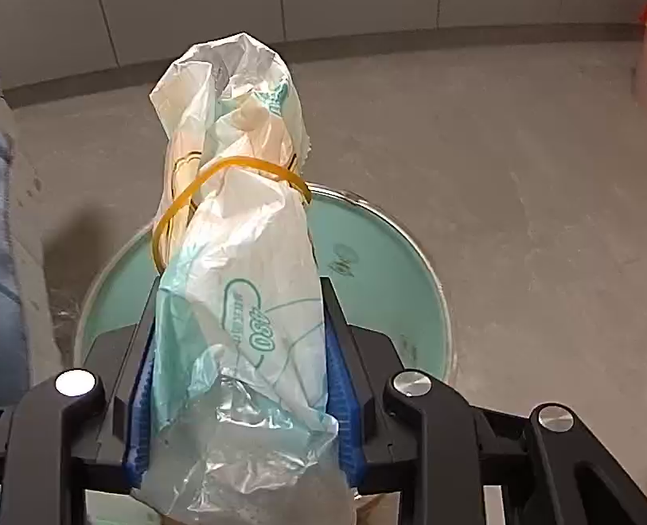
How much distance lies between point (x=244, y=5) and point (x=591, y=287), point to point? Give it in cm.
94.9 centimetres
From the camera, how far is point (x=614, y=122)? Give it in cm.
103.2 centimetres
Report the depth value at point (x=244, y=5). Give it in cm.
101.9 centimetres
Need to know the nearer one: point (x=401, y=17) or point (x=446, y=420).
point (x=446, y=420)
